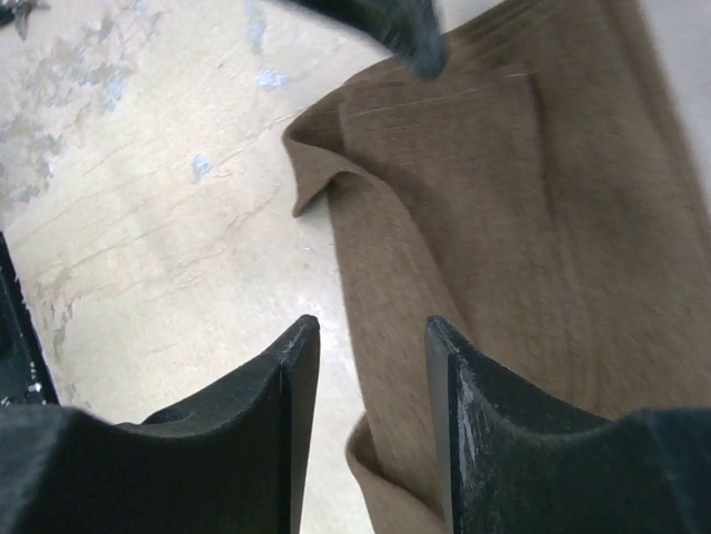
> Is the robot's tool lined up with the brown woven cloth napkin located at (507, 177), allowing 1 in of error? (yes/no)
no
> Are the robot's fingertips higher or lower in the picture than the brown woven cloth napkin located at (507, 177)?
lower
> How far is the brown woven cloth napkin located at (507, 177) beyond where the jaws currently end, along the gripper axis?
86 mm
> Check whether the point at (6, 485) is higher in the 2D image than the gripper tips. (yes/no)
no
